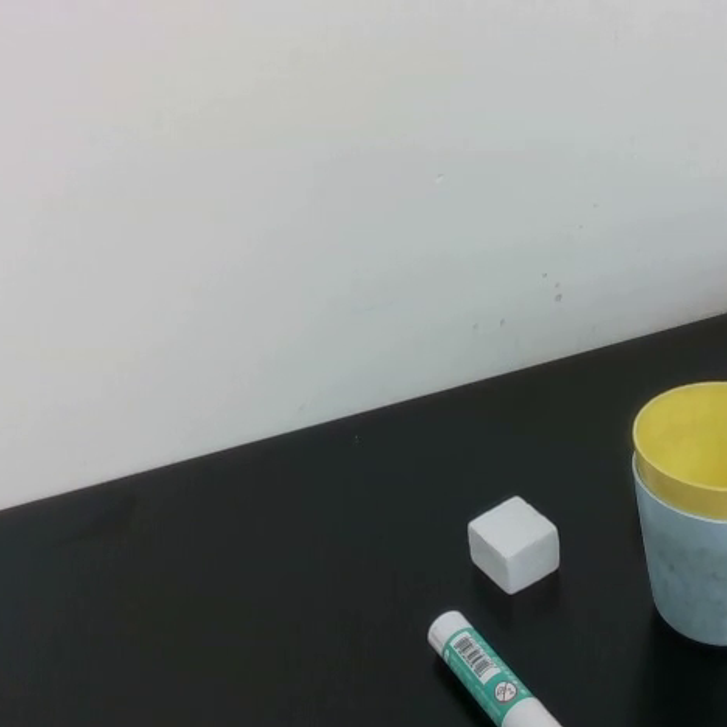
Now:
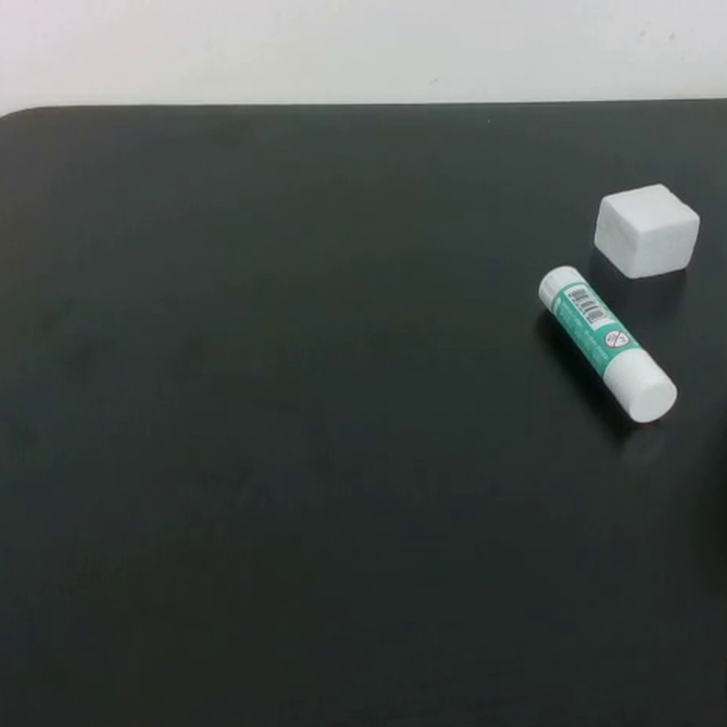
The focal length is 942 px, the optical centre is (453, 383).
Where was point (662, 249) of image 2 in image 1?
[531, 562]
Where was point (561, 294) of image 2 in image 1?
[448, 646]
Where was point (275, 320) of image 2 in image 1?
out of view
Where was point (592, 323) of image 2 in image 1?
[481, 677]
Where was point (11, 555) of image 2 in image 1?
out of view
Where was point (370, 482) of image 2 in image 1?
out of view
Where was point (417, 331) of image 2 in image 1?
[325, 716]
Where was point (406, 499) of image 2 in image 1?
out of view
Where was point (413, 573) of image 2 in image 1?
out of view
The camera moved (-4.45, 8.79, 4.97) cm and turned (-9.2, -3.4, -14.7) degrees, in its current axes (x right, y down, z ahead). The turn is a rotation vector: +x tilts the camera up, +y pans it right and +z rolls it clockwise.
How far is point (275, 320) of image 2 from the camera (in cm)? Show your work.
In image 1: out of view, so can't triangulate
Depth: about 41.0 cm
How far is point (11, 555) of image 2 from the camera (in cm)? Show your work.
In image 1: out of view, so can't triangulate
Depth: about 30.2 cm
